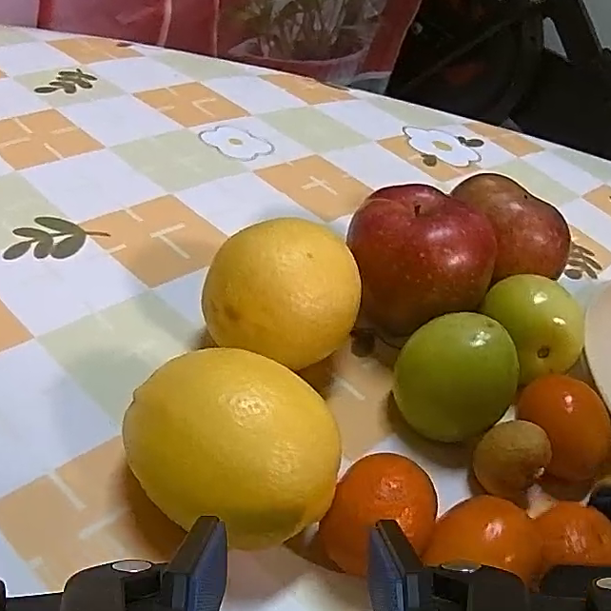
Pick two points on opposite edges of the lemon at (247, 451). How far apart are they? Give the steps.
Actual span ≈ 6.2 cm
Opposite edges: (130, 403), (334, 487)
Apparent span = √((334 - 130)² + (487 - 403)²) = 221 px
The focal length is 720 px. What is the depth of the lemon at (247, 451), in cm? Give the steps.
Depth = focal length · actual span / apparent span = 720 · 6.2 / 221 = 20.2 cm
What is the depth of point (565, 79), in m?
1.241
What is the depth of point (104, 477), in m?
0.222
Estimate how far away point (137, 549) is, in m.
0.206
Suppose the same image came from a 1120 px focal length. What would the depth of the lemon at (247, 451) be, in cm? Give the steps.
Depth = focal length · actual span / apparent span = 1120 · 6.2 / 221 = 31.4 cm
